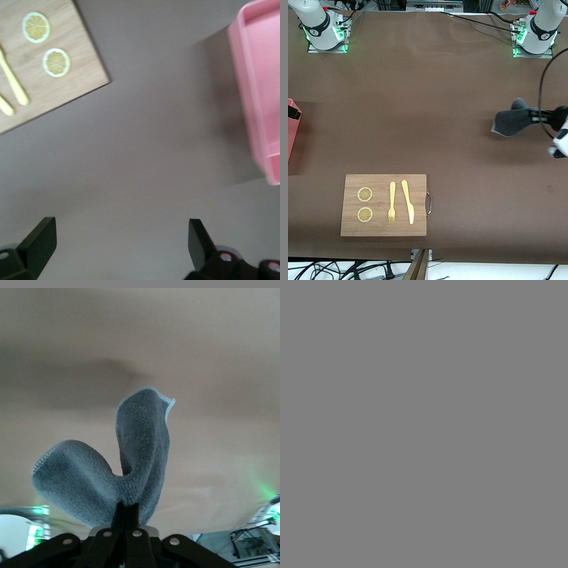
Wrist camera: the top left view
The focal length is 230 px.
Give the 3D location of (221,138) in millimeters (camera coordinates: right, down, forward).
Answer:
(185, -2, 511)

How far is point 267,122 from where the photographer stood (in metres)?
0.491

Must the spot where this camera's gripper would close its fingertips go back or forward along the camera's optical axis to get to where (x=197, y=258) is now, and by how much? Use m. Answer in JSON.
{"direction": "back", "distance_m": 0.038}

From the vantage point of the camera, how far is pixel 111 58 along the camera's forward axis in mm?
483

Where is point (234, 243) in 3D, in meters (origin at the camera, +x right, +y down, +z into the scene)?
(0.246, 0.272, 0.585)

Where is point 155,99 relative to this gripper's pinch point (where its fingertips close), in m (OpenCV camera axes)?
(0.047, -0.150, 0.336)

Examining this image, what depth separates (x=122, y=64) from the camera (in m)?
0.485

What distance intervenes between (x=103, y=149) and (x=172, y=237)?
29.7cm

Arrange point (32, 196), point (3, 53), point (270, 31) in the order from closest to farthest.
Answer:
point (270, 31) < point (3, 53) < point (32, 196)

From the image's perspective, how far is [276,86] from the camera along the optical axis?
47.0 cm

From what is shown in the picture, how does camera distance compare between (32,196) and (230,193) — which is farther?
(32,196)

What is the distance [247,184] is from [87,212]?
410 mm

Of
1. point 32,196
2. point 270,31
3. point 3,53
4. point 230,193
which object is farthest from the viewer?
point 32,196

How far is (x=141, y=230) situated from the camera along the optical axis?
597 millimetres

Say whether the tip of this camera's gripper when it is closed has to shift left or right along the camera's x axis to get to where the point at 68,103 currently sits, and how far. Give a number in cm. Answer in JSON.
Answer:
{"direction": "left", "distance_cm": 15.2}

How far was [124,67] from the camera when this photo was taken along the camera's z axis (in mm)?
486

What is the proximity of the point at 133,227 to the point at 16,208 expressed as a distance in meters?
0.324

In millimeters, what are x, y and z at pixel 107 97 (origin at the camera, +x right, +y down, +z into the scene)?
(-73, -95, 508)

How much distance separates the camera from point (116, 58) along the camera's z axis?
1.582 feet

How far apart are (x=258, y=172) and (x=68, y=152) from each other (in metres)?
0.453

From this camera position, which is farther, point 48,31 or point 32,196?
point 32,196

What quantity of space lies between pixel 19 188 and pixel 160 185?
373 mm

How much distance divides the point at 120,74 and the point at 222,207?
15.83 inches

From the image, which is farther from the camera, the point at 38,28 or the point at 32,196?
the point at 32,196

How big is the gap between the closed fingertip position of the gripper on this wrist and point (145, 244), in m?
0.498

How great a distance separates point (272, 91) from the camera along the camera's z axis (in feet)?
1.552

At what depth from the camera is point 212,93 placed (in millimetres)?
485
